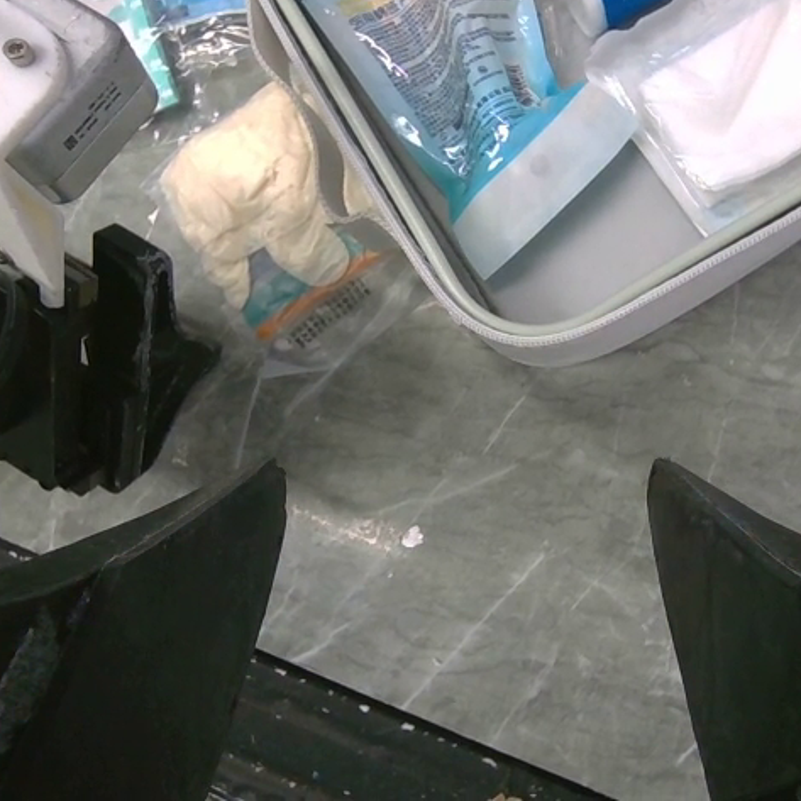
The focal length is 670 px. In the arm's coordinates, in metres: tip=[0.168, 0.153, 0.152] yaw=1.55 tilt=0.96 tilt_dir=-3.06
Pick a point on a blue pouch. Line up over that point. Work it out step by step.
Blue pouch: at (444, 90)
Where the gripper would land: (526, 458)
Error right in the image ≈ -0.031 m
Error up in the image ≈ 0.154 m
Image right, in the arm's axes = (cos(yaw), sin(yaw)) = (cos(1.55), sin(1.55)) = (0.021, 1.000)
Image up, in the arm's axes = (-sin(yaw), cos(yaw)) = (-1.000, 0.021)
Move = error right · image right + error up · image up = -0.031 · (0.021, 1.000) + 0.154 · (-1.000, 0.021) = (-0.155, -0.028) m
Target = tip + move = (0.168, 0.153) + (-0.155, -0.028) = (0.013, 0.125) m
Length of the move = √((-0.155)² + (-0.028)²) = 0.158 m
Already lined up (within 0.02 m)? 0.158 ≥ 0.02, so no
